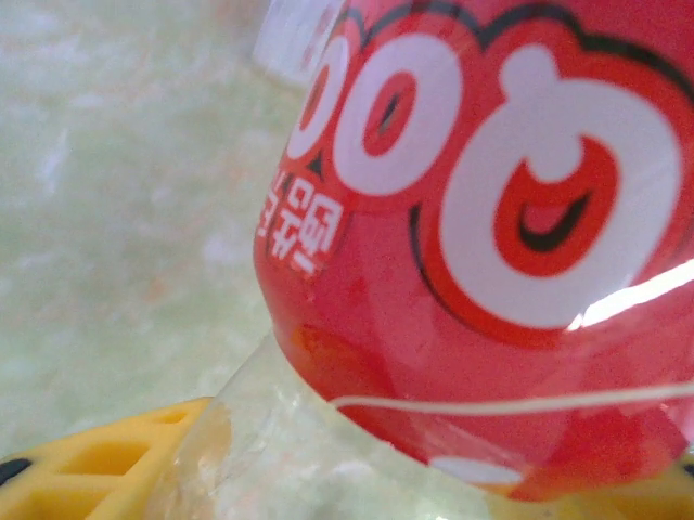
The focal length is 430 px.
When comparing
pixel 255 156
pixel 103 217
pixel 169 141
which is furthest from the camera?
pixel 255 156

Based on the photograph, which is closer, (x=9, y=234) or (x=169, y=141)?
(x=9, y=234)

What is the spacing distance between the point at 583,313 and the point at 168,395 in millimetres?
217

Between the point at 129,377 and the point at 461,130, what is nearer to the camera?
the point at 461,130

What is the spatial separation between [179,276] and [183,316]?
0.077ft

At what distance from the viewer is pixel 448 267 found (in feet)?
0.210

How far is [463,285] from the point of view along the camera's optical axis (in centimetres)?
6.3

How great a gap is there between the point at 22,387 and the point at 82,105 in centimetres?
16.1

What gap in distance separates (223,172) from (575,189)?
0.826 feet

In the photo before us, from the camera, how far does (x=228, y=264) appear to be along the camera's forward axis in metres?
0.259

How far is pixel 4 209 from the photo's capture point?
21.7 cm

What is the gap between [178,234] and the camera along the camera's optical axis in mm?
252

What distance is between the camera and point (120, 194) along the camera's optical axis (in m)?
0.244

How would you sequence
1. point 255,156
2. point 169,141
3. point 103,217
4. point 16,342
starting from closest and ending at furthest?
point 16,342 < point 103,217 < point 169,141 < point 255,156

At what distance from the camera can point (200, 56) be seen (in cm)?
29.8

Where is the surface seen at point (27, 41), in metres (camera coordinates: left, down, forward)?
(0.188, -0.128, 0.249)

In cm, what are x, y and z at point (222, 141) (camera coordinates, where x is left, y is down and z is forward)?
(8.3, -7.9, 28.4)

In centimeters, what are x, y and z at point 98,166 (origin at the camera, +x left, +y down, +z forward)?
(14.4, -5.4, 24.4)

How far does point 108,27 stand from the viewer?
274mm

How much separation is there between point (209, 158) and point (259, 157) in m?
0.034

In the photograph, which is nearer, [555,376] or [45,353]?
[555,376]

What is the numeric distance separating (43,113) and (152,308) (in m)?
0.128

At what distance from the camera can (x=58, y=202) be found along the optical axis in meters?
0.229
